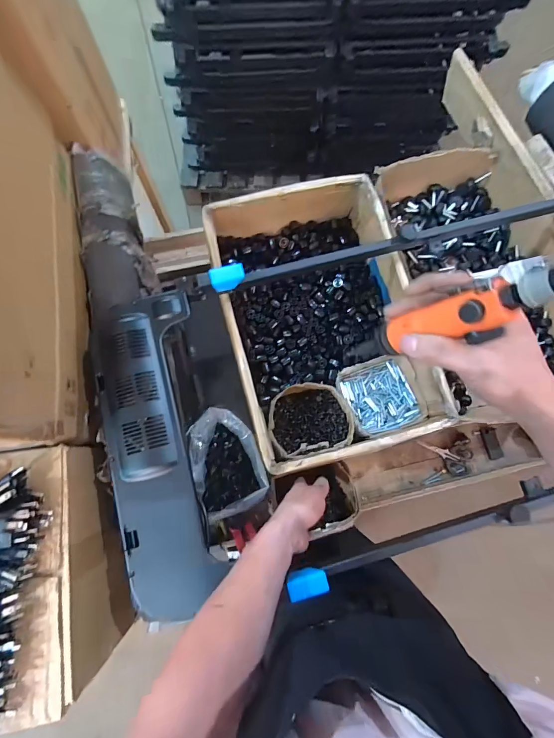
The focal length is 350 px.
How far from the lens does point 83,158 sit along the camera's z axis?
678 millimetres

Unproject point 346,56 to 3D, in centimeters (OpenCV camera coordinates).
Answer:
(21.5, -97.5, 108.7)

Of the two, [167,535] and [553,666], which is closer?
[167,535]

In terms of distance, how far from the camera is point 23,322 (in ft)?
1.49

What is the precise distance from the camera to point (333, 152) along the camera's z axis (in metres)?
1.45

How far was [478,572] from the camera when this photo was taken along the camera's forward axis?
148.2cm

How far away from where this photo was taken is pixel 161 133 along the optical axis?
171.1cm

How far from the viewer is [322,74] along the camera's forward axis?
113.3 centimetres

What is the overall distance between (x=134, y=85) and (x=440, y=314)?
2041 millimetres

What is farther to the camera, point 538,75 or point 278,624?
point 538,75

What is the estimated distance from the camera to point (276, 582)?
17.13 inches

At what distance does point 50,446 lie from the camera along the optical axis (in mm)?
507

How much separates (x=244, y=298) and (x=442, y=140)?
1.23 meters

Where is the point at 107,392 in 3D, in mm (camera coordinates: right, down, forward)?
(-265, 37, 545)

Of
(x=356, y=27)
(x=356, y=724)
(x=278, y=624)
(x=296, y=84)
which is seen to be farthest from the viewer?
(x=296, y=84)

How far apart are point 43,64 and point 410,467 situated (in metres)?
1.00

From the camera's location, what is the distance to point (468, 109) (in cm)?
80.9

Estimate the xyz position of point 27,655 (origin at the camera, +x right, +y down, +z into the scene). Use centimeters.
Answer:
(-33.1, 37.9, 46.2)

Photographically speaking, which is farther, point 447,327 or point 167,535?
point 167,535

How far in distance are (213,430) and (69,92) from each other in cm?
66.5

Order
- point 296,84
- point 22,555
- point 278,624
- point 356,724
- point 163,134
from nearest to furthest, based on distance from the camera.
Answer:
1. point 356,724
2. point 22,555
3. point 278,624
4. point 296,84
5. point 163,134

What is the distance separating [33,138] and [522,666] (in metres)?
2.12

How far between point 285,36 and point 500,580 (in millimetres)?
2074
